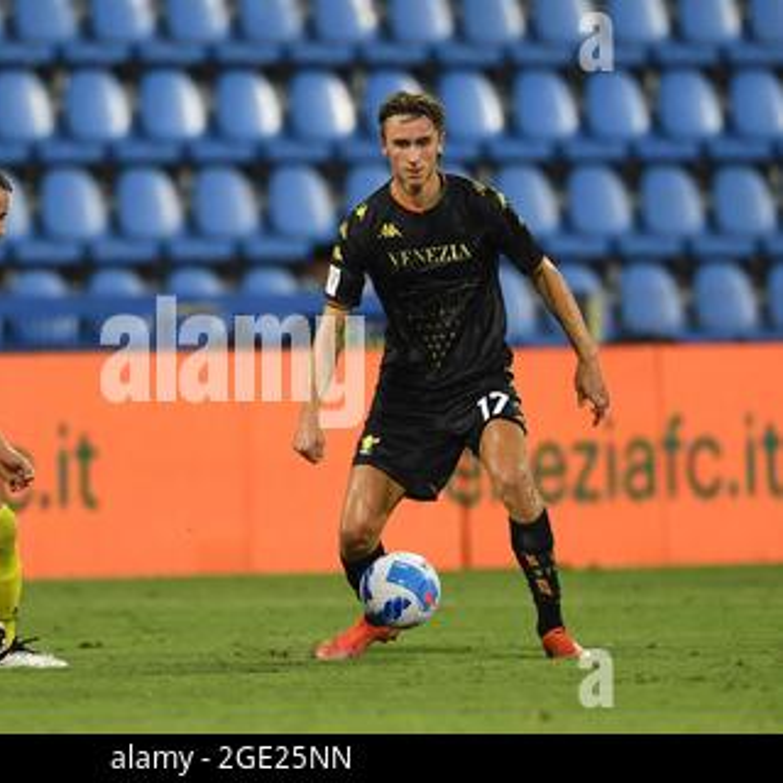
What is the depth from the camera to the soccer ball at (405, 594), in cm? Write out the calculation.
Edges: (359, 591), (441, 591)
Physical size across the view ≈ 31.0 cm
Size in the image = 441 - 359 = 82 px
Focal length ≈ 2510 px
Depth = focal length * physical size / size in the image = 2510 * 31.0 / 82 = 948.9 cm
